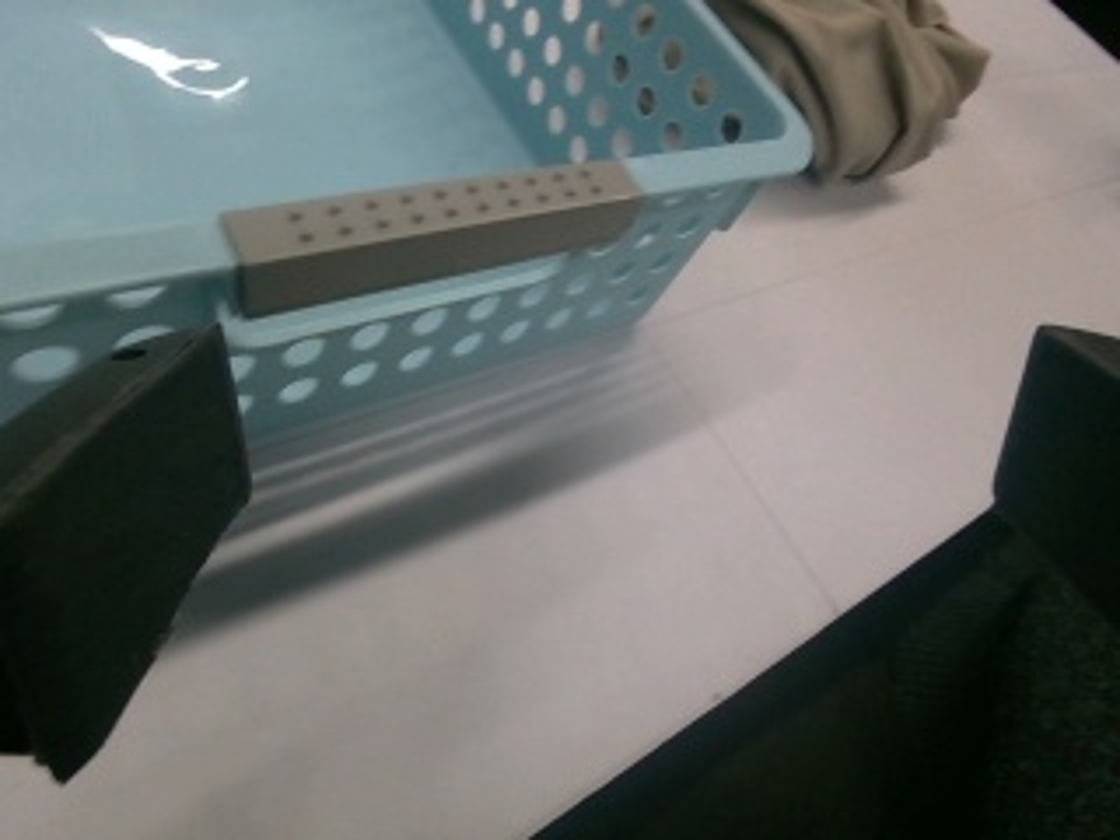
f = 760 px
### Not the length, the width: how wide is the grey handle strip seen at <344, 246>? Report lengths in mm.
Width-wise, the grey handle strip seen at <344, 246> comes in at 15 mm.

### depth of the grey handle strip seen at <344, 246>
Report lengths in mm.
From the viewpoint of this photo, the grey handle strip seen at <344, 246> is 119 mm away.

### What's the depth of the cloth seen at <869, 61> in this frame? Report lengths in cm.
Seen from the camera, the cloth seen at <869, 61> lies at a depth of 29 cm.

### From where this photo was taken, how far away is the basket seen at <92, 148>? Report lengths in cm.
The camera is separated from the basket seen at <92, 148> by 21 cm.

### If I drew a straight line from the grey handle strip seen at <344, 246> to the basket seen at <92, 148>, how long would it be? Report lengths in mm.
Straight-line distance, the grey handle strip seen at <344, 246> to the basket seen at <92, 148>: 144 mm.

